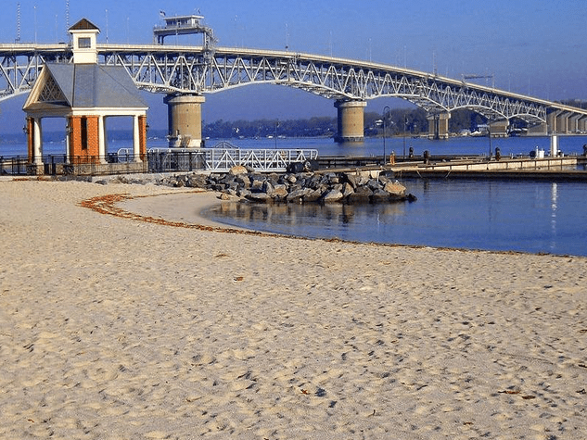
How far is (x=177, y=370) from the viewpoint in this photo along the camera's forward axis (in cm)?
695

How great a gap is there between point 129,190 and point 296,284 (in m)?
22.0

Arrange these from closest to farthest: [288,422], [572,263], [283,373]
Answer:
[288,422], [283,373], [572,263]

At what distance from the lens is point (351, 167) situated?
184ft

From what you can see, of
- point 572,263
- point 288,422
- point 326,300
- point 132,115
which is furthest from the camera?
point 132,115

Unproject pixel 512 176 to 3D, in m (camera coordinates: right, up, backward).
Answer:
(11.95, 2.38, -49.41)

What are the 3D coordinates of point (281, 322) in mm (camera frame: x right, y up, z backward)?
(-117, -998, -8733)

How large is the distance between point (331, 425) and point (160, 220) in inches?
666

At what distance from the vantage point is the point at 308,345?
7867mm

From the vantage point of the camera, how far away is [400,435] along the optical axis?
216 inches

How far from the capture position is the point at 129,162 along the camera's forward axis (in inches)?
1505

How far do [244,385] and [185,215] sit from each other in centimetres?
2003

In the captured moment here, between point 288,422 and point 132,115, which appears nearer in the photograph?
point 288,422

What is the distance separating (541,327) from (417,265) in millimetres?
4497

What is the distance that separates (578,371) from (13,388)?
4.21 m

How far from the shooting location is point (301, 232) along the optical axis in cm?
2384

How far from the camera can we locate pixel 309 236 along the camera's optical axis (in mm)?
22407

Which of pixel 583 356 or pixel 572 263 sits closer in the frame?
pixel 583 356

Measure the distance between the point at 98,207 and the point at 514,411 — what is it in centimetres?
1948

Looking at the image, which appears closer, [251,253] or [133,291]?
[133,291]

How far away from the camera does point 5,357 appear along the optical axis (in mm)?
7253

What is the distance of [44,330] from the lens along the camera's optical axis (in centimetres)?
827

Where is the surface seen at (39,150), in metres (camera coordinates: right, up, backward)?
(-10.78, 2.95, -37.95)
